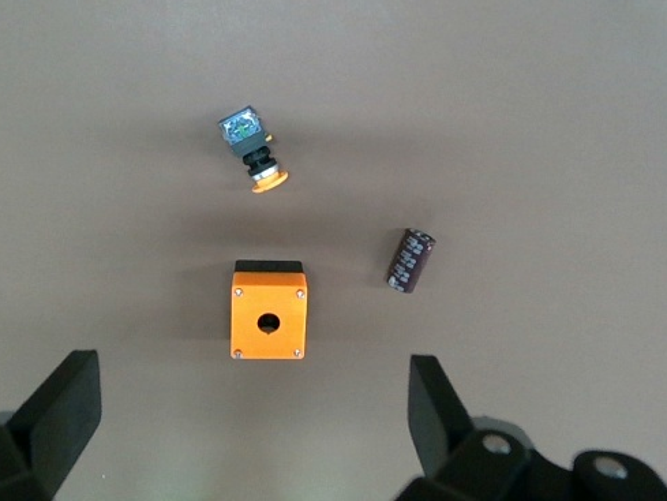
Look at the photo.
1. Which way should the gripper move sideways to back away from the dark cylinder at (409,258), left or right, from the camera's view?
left
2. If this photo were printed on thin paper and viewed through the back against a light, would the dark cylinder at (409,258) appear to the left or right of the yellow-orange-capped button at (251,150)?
left
